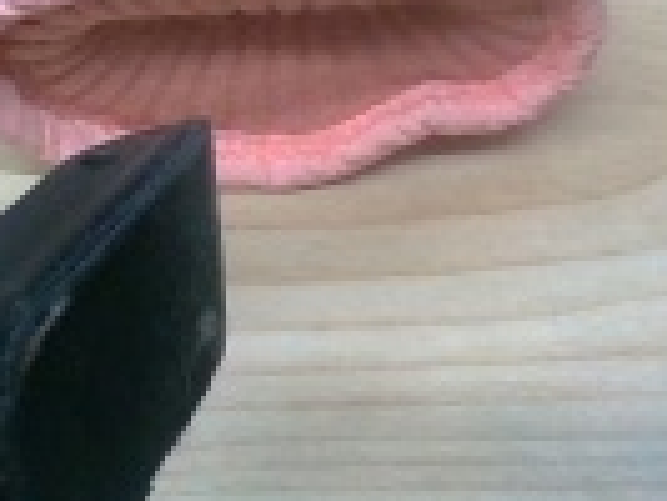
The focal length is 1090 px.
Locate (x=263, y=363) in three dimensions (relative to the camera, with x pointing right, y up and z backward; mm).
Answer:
(-10, -16, -169)

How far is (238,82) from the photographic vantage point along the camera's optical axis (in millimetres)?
179

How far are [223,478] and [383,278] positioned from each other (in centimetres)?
3.9

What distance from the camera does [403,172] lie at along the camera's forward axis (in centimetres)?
18.9

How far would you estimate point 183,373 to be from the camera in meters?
0.10

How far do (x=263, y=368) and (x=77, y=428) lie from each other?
9.2 cm

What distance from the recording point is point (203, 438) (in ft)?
0.53

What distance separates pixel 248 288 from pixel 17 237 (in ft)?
0.32

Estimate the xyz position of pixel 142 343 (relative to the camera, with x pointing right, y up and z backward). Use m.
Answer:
(-0.014, -0.007, -0.086)

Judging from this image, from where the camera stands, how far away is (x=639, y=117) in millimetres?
196

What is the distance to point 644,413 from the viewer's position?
0.527ft

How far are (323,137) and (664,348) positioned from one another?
2.58 inches

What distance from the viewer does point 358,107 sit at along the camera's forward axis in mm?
183

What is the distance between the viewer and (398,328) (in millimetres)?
172

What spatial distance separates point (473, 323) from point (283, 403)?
31 millimetres

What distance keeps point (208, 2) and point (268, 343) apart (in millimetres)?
52

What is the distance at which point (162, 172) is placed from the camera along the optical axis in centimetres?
9.0

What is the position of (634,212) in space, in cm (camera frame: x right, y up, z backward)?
(5.2, 0.6, -18.3)
